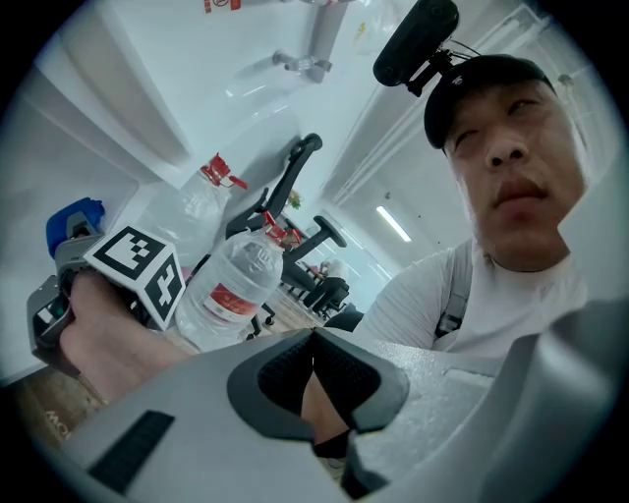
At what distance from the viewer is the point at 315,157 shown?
1541 millimetres

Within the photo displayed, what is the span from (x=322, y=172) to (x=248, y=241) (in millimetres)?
2315

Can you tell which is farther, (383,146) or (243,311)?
(383,146)

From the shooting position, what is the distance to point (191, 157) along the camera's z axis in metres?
0.157

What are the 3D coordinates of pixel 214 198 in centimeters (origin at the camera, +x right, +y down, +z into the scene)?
(-24.9, -13.3, 31.8)

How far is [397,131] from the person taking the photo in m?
1.776

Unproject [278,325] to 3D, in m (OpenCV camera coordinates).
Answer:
(-0.294, 0.600, 1.120)

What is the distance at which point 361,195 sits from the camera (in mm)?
4105

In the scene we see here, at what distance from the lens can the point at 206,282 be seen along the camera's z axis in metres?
0.407

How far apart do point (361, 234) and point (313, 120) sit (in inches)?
159.33

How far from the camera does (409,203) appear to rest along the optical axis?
3318 millimetres

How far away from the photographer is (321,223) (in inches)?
29.52

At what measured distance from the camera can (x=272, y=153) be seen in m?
0.817

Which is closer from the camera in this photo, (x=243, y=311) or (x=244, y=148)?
(x=243, y=311)

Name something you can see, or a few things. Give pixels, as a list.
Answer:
- cloth (57, 228)
- person (462, 294)

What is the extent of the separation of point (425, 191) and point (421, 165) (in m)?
0.626

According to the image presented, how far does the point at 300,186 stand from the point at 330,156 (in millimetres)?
724

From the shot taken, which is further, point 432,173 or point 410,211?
point 410,211
